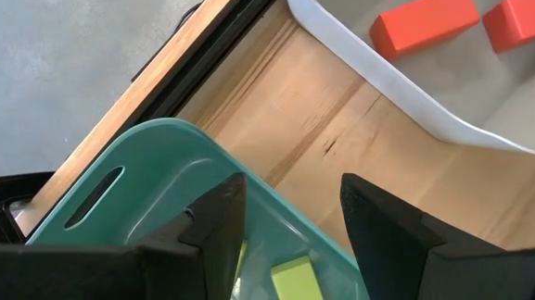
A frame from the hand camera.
[request] When packing items in order from the camera's right side to its left side, would the gripper be packed after the orange-red bar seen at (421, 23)?
[reply] yes
[request] If this photo were mirrored left-to-right, would the orange-red bar then appear to the right of the yellow-green block seen at (293, 275)?
[reply] no
[request] Would the green bin seen at (168, 162) sit on the right once the photo is rotated through 180 degrees?
[reply] yes
